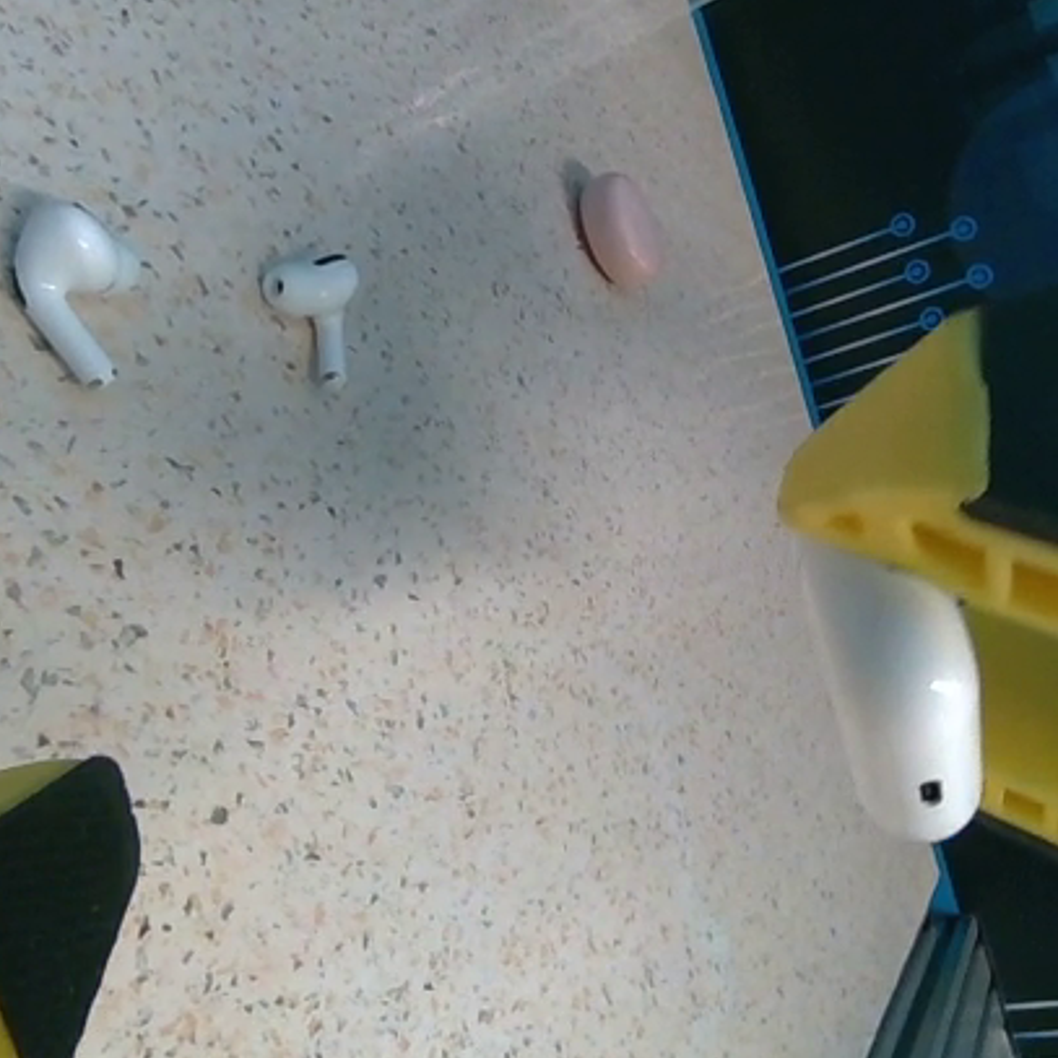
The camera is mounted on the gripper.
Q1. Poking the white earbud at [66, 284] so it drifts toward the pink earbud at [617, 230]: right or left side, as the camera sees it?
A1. left

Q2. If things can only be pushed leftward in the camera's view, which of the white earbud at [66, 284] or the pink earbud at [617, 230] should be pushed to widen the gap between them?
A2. the white earbud

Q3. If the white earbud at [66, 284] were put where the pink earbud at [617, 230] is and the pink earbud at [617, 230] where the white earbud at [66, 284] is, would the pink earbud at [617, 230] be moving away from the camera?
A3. no

